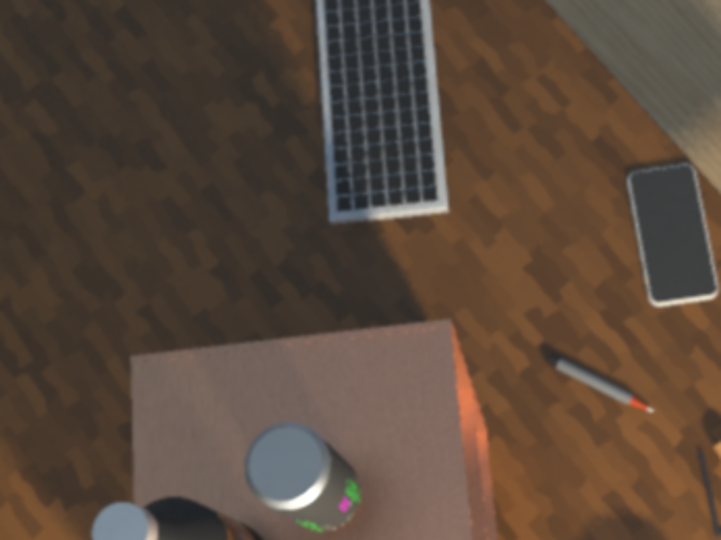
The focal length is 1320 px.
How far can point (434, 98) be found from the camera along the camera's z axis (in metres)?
1.476

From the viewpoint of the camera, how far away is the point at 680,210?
1.401m

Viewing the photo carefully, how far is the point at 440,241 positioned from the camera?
4.725 feet

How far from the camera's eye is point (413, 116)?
57.87 inches

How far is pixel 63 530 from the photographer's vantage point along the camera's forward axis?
1409mm

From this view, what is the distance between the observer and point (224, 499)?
3.094 ft

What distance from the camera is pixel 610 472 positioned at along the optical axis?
1.339 meters
